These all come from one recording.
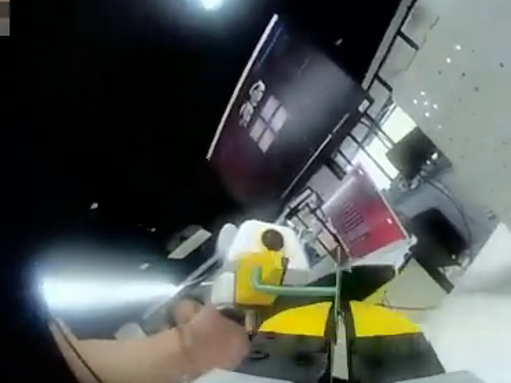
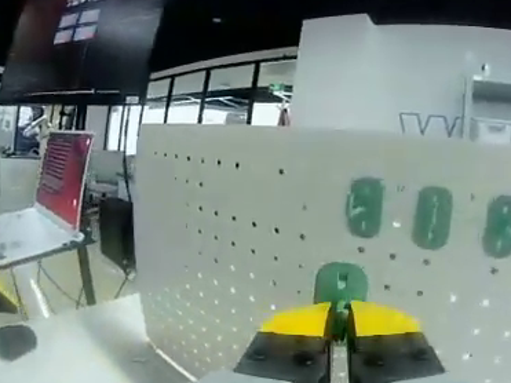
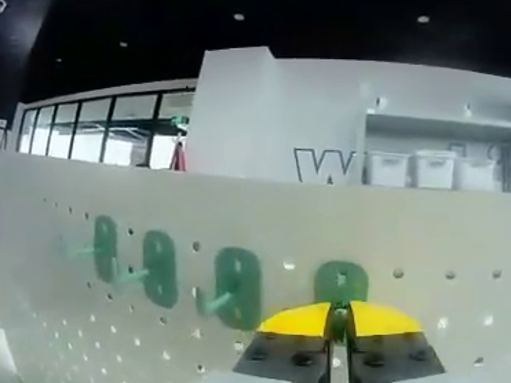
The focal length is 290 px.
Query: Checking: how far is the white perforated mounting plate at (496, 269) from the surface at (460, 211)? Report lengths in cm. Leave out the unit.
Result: 4
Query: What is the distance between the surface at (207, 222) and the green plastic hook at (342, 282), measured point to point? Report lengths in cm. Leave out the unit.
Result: 7
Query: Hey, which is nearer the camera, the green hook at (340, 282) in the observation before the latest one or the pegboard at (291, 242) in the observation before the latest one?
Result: green hook
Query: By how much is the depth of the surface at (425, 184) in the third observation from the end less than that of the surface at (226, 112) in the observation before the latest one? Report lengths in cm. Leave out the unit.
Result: 228
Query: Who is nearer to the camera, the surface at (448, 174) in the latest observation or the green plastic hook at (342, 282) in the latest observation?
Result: green plastic hook at (342, 282) in the latest observation
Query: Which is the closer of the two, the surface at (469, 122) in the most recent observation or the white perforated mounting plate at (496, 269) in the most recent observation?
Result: white perforated mounting plate at (496, 269) in the most recent observation
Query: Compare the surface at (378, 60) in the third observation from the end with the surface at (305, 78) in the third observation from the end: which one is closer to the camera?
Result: surface at (305, 78) in the third observation from the end
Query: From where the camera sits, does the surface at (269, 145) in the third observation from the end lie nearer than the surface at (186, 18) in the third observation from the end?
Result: Yes.
